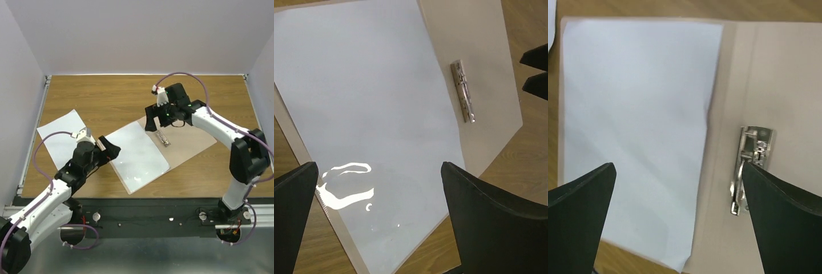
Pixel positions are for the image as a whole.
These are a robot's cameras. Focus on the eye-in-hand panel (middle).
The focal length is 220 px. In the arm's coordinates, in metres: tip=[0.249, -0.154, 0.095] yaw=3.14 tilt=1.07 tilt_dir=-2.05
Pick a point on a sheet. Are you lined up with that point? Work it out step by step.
Sheet: pixel (369, 114)
Going straight down, the gripper lands at: (324, 161)
Offset right in the picture: about 0.051 m
Offset up in the picture: about 0.049 m
Picture right, in the arm's axes = (cos(yaw), sin(yaw)) = (cos(3.14), sin(3.14)) = (-1.000, 0.002)
Picture up, in the arm's axes = (-sin(yaw), cos(yaw)) = (-0.002, -1.000)
Move = offset right * picture right + offset up * picture up = 0.051 * (-1.000, 0.002) + 0.049 * (-0.002, -1.000) = (-0.051, -0.049) m
New position = tip + move = (0.249, -0.154) + (-0.051, -0.049) = (0.198, -0.203) m
Length of the move = sqrt((-0.051)^2 + (-0.049)^2) = 0.071 m
Lined up (within 0.02 m)? 0.071 >= 0.02, so no
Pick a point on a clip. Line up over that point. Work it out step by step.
Clip: pixel (463, 91)
Going straight down, the gripper lands at: (324, 161)
Offset right in the picture: about 0.231 m
Offset up in the picture: about 0.099 m
Picture right, in the arm's axes = (cos(yaw), sin(yaw)) = (cos(3.14), sin(3.14)) = (-1.000, 0.002)
Picture up, in the arm's axes = (-sin(yaw), cos(yaw)) = (-0.002, -1.000)
Move = offset right * picture right + offset up * picture up = 0.231 * (-1.000, 0.002) + 0.099 * (-0.002, -1.000) = (-0.231, -0.099) m
New position = tip + move = (0.249, -0.154) + (-0.231, -0.099) = (0.018, -0.253) m
Length of the move = sqrt((-0.231)^2 + (-0.099)^2) = 0.251 m
Lined up before the move (within 0.02 m)? 0.251 >= 0.02, so no
